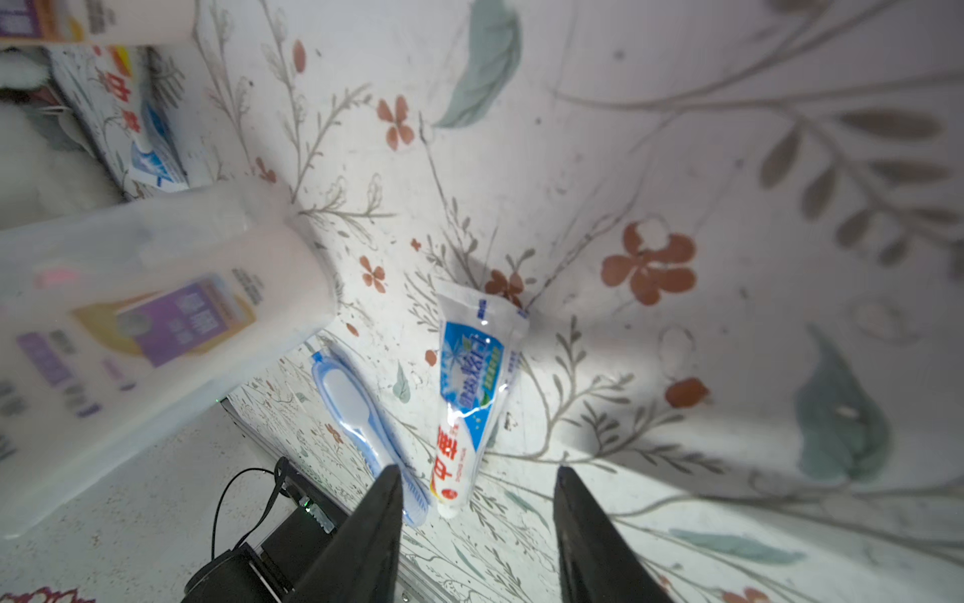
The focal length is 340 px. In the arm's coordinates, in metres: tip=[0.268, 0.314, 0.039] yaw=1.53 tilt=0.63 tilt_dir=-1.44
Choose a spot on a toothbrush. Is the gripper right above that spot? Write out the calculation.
Toothbrush: at (349, 405)
Where the gripper would land: (525, 421)
Offset right in the picture ≈ -0.091 m
Offset up in the picture ≈ -0.042 m (as if seen from straight overhead; perspective puts the point's pixel above the landing spot)
Picture right, in the arm's axes = (cos(yaw), sin(yaw)) = (cos(1.53), sin(1.53)) = (0.041, 0.999)
Picture up, in the arm's axes = (-sin(yaw), cos(yaw)) = (-0.999, 0.041)
Move = offset right × picture right + offset up × picture up = -0.091 × (0.041, 0.999) + (-0.042) × (-0.999, 0.041) = (0.038, -0.093) m
Goal = tip + move = (0.268, 0.314) + (0.038, -0.093) = (0.306, 0.221) m
Distance to move = √(0.038² + (-0.093)²) = 0.100 m
Lined up (within 0.02 m)? 0.100 ≥ 0.02, so no
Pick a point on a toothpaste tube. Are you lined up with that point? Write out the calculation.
Toothpaste tube: at (483, 329)
Where the gripper would land: (525, 421)
Offset right in the picture ≈ -0.013 m
Offset up in the picture ≈ 0.034 m
Picture right, in the arm's axes = (cos(yaw), sin(yaw)) = (cos(1.53), sin(1.53)) = (0.041, 0.999)
Picture up, in the arm's axes = (-sin(yaw), cos(yaw)) = (-0.999, 0.041)
Move = offset right × picture right + offset up × picture up = -0.013 × (0.041, 0.999) + 0.034 × (-0.999, 0.041) = (-0.034, -0.012) m
Goal = tip + move = (0.268, 0.314) + (-0.034, -0.012) = (0.234, 0.302) m
Distance to move = √((-0.034)² + (-0.012)²) = 0.036 m
Lined up (within 0.02 m)? 0.036 ≥ 0.02, so no
